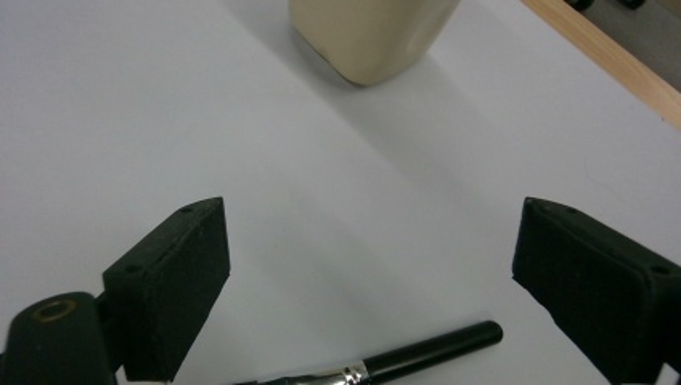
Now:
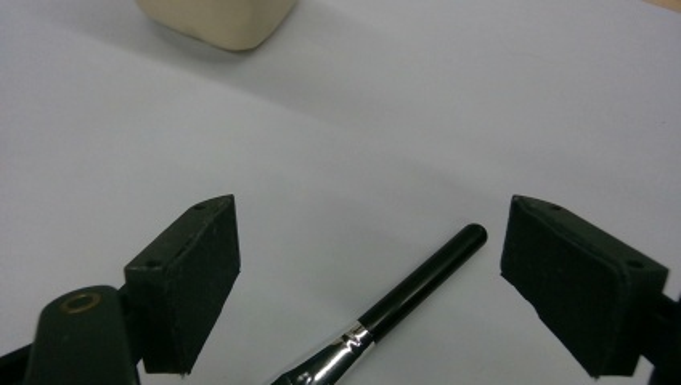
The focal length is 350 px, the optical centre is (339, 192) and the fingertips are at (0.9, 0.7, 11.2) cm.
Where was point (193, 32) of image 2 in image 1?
[324, 53]
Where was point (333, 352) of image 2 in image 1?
[332, 378]
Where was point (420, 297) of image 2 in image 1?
[422, 366]
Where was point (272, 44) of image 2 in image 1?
[384, 87]
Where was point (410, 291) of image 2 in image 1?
[416, 356]
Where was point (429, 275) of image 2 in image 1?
[437, 349]
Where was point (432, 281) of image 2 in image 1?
[438, 356]
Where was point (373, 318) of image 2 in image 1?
[376, 365]
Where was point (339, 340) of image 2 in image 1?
[340, 371]
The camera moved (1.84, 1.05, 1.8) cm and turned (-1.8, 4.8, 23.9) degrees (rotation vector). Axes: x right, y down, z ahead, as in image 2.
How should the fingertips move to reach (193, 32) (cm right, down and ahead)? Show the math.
In image 1: (324, 53)
Lens distortion: small
Corrected for the turn = (324, 53) rotated by (1.8, -4.8, -23.9) degrees = (236, 63)
Disparity in x = 236 - 193 = 43 px
Pixels from centre = 236 - 339 = -103 px
Depth = (focal length * move right - pixels from centre * move ahead) / disparity = (350 * 1.84 - (-103) * 1.8) / 43 = (644 - (-185.4)) / 43 = 829.4 / 43 = 19.3 cm
Right of the camera = (x - centre x) * depth / focal length = (193 - 339) * 19.3 / 350 = -8.1 cm
Down from the camera = (y - centre y) * depth / focal length = (32 - 192) * 19.3 / 350 = -8.8 cm
Offset = (right, down, depth) - fingertips = (-8.1, -8.8, 19.3) - (0.9, 0.7, 11.2) = (-9.0, -9.5, 8.1) cm
Between the fingers? no
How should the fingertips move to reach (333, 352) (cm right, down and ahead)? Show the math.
In image 1: (332, 378)
Lens distortion: small
Corrected for the turn = (332, 378) rotated by (1.8, -4.8, -23.9) degrees = (376, 357)
Disparity in x = 376 - 333 = 43 px
Pixels from centre = 376 - 339 = 37 px
Depth = (focal length * move right - pixels from centre * move ahead) / disparity = (350 * 1.84 - 37 * 1.8) / 43 = (644 - 66.6) / 43 = 577.4 / 43 = 13.4 cm
Right of the camera = (x - centre x) * depth / focal length = (333 - 339) * 13.4 / 350 = -0.2 cm
Down from the camera = (y - centre y) * depth / focal length = (352 - 192) * 13.4 / 350 = 6.1 cm
Offset = (right, down, depth) - fingertips = (-0.2, 6.1, 13.4) - (0.9, 0.7, 11.2) = (-1.1, 5.4, 2.2) cm
Between the fingers? no
